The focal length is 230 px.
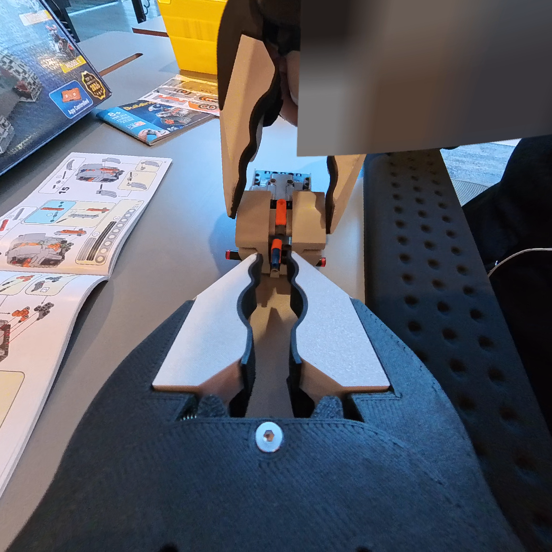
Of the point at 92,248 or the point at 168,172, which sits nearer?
the point at 92,248

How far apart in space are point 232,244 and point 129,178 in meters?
0.161

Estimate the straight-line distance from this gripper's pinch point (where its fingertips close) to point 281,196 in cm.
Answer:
7.2

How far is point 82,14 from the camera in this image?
333.9cm

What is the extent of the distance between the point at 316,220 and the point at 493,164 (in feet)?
7.591

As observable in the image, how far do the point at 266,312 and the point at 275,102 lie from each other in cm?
15.5

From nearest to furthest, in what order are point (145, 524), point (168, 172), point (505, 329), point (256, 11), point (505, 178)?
point (145, 524) → point (256, 11) → point (505, 329) → point (505, 178) → point (168, 172)

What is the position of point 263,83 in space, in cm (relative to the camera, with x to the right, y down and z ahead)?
(-0.7, -11.5, 13.8)

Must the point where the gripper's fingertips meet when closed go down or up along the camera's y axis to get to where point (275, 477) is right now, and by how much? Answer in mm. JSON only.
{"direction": "down", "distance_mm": 53}

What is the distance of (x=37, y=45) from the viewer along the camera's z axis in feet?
0.868

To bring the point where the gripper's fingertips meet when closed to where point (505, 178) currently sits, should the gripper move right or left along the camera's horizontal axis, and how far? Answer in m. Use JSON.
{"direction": "right", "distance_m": 0.225}

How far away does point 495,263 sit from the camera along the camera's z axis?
20.6 centimetres

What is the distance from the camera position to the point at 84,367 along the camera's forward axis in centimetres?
15.6

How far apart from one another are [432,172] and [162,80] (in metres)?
0.508

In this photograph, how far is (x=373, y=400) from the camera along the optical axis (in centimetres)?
6.0

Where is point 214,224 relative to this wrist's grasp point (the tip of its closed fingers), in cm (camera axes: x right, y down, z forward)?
(-6.3, -3.9, 8.6)

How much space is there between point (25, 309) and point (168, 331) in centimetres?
15.8

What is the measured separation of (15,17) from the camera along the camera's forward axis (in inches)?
9.81

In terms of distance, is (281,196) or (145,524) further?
(281,196)

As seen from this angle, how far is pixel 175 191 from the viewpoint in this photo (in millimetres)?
264

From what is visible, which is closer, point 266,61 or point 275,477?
point 275,477

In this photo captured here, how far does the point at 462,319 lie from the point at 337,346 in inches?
5.83

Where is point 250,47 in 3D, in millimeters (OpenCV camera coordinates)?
(-15, -133, 134)

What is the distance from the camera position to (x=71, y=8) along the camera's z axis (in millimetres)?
3382

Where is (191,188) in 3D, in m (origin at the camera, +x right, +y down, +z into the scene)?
(-0.098, -0.101, 0.268)

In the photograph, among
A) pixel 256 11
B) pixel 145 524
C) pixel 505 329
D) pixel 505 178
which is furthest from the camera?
pixel 505 178

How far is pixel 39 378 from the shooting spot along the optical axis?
0.146 meters
